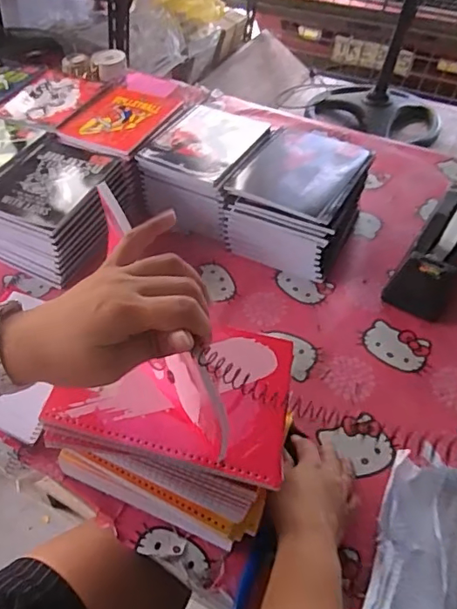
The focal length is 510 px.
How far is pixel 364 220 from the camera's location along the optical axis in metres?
0.943

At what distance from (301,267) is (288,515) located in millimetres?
416

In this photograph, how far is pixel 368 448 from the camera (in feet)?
2.150

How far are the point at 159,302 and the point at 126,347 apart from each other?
33mm

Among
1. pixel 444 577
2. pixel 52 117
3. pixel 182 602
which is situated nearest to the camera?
pixel 444 577

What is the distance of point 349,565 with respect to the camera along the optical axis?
567 mm

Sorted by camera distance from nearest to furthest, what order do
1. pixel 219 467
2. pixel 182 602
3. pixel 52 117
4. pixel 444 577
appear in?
pixel 219 467 < pixel 444 577 < pixel 182 602 < pixel 52 117

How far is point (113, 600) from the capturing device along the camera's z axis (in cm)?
57.0

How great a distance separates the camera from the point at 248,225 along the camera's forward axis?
2.650 feet

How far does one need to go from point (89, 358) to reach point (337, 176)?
61.0 centimetres

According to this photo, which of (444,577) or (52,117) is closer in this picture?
(444,577)

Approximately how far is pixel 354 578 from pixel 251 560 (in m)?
0.101

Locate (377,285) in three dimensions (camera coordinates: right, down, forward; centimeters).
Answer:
(20.1, -2.9, 83.7)

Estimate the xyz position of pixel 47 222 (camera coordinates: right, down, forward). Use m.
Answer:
(-0.265, -0.117, 0.687)

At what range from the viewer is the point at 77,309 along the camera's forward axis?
30.2 centimetres

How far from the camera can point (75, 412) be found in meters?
0.421

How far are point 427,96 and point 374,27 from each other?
29.3cm

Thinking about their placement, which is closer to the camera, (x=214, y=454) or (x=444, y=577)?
(x=214, y=454)

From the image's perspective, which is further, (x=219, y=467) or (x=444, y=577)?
(x=444, y=577)

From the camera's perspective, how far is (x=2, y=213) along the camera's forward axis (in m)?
0.698

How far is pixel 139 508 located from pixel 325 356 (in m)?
0.323

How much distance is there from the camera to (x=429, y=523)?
23.08 inches

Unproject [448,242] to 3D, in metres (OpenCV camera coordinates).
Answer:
(0.278, -0.084, 0.786)
